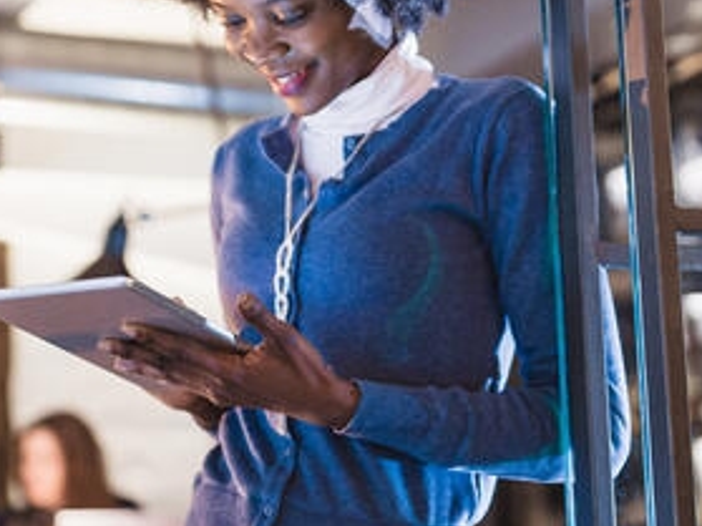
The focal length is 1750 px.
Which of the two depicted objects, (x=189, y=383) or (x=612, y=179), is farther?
(x=612, y=179)

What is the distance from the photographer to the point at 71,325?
1447 mm

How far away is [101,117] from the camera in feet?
23.0

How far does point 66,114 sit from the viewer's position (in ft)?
22.7

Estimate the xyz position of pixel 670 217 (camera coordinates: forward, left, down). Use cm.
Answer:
(180, -33, -5)

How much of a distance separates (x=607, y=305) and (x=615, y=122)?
0.23m

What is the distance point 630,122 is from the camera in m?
1.83

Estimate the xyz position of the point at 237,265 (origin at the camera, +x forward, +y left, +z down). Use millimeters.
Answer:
(1624, 105, 3)

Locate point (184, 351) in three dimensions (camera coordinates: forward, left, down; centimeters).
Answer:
(139, 13, 7)

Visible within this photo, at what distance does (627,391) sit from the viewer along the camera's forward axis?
5.91 ft

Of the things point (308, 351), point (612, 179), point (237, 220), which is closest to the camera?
point (308, 351)

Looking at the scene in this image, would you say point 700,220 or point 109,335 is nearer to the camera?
point 109,335

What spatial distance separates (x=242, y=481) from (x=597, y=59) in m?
0.65

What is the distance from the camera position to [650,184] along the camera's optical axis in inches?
70.9

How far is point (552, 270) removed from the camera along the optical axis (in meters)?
1.60

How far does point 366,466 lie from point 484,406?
114 mm

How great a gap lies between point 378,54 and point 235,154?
168mm

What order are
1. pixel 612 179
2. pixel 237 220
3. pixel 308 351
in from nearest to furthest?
pixel 308 351, pixel 237 220, pixel 612 179

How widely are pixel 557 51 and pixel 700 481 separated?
51cm

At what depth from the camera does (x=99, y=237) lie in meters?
7.59

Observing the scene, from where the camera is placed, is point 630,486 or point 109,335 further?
point 630,486

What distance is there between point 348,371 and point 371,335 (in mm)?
36

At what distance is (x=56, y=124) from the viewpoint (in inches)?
277
